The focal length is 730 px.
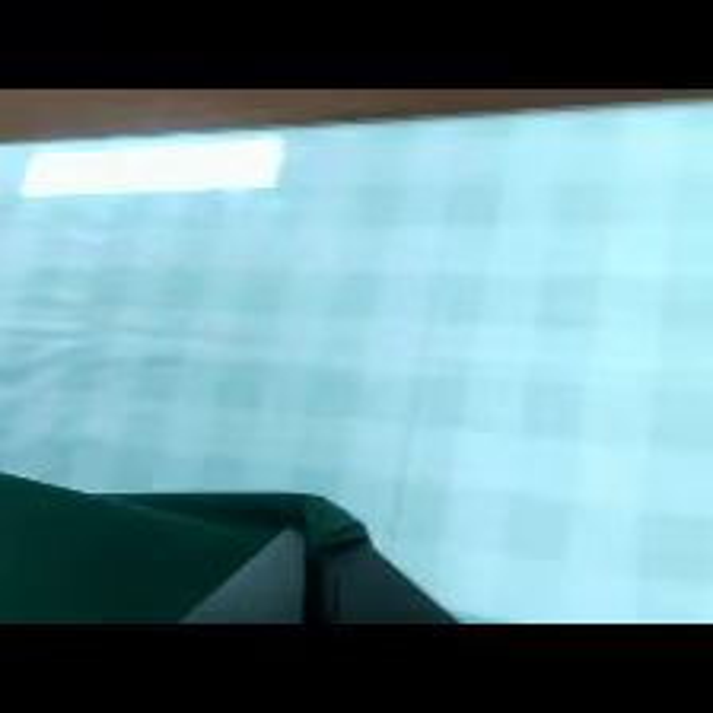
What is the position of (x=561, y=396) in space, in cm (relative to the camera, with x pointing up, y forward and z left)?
(0.0, 48.7, -16.8)

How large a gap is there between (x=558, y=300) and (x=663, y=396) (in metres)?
0.094

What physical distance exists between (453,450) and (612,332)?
13.2 centimetres

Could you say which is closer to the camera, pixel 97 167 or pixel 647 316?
pixel 647 316

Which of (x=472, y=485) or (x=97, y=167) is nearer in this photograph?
(x=472, y=485)

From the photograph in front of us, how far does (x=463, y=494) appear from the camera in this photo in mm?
488

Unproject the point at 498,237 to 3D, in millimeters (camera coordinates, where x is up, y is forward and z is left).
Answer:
(117, 535, -138)

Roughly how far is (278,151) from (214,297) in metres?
0.139

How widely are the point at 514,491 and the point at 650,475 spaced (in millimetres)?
83

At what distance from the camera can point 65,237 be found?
0.678 meters

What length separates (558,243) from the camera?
0.517 m

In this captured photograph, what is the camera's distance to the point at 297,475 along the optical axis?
21.08 inches

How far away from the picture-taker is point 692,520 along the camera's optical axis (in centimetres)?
43.9

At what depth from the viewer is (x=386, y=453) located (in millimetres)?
516

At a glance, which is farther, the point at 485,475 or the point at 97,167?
the point at 97,167

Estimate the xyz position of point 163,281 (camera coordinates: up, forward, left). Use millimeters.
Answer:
(98, 627, 125)

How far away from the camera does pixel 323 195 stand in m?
0.598

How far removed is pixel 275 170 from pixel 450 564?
0.358 m

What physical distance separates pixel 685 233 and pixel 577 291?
7.6 cm

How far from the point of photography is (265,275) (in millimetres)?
597

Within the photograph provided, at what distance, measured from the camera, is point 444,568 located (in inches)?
18.84
